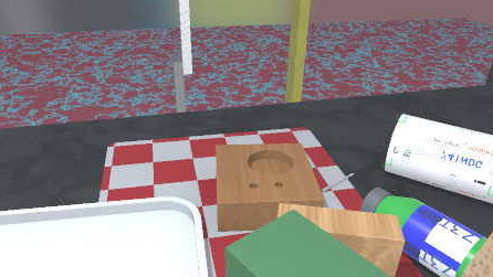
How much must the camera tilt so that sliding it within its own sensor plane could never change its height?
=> 61 deg
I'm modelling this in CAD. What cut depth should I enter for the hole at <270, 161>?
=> 0.4 inches
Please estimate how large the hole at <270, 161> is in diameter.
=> 1.9 inches
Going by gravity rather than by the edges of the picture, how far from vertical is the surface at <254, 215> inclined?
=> 0 deg
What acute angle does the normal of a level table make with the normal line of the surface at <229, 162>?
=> 0 deg
